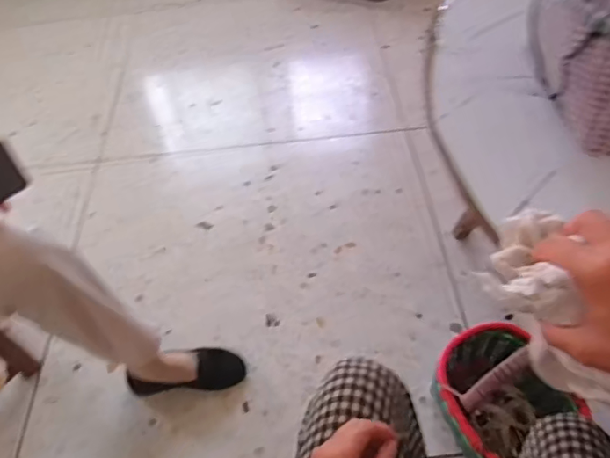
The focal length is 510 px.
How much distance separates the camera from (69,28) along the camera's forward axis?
195.8 centimetres

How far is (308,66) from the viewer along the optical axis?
174.3cm

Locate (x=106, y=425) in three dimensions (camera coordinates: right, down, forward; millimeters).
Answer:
(-380, 374, 990)

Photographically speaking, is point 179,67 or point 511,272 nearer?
point 511,272

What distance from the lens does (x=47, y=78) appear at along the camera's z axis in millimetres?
1730

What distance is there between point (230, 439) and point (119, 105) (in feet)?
3.682

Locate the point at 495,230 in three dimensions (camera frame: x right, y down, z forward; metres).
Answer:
(0.169, 0.001, 0.458)

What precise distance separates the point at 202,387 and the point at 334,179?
63.0 centimetres

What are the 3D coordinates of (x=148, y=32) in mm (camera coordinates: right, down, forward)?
(-605, -759, 1957)

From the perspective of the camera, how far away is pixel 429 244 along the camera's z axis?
1.215m

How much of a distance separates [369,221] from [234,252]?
342mm

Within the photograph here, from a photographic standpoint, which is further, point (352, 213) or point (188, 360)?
point (352, 213)

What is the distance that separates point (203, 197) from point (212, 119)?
0.366 meters

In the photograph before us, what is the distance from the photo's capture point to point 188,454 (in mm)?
954

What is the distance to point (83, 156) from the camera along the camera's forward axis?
1.467 m

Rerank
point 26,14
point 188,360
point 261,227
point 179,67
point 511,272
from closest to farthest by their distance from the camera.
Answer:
point 511,272 < point 188,360 < point 261,227 < point 179,67 < point 26,14

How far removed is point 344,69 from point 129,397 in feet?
3.939

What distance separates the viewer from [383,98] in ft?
5.219

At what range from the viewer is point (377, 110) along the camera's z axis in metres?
1.542

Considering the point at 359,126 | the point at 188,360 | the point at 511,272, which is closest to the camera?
the point at 511,272

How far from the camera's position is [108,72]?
5.770ft

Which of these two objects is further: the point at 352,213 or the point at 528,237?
the point at 352,213

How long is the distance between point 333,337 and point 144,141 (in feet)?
2.767
